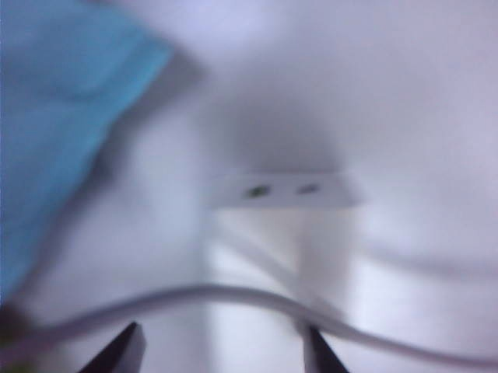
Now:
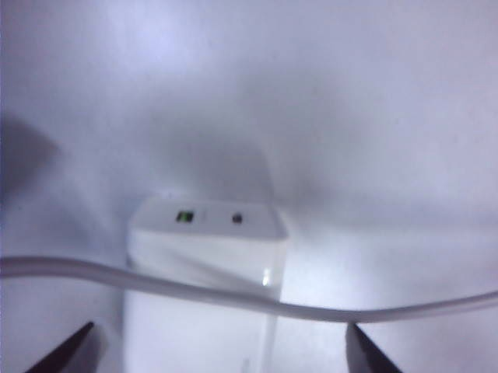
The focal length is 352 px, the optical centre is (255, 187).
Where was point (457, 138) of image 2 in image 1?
out of view
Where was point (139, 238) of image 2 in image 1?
moved
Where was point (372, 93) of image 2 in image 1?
out of view
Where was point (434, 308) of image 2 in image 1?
out of view
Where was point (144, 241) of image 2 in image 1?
moved
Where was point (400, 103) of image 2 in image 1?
out of view
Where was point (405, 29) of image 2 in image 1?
out of view
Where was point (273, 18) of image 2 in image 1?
out of view
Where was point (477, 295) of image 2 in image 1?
out of view
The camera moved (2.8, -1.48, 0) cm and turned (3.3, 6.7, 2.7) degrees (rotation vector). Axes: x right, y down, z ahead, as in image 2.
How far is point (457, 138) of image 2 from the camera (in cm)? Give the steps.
In image 1: out of view, so can't triangulate
Depth: about 12.4 cm
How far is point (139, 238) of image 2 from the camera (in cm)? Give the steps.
In image 1: it moved, so can't triangulate
Depth: about 9.6 cm
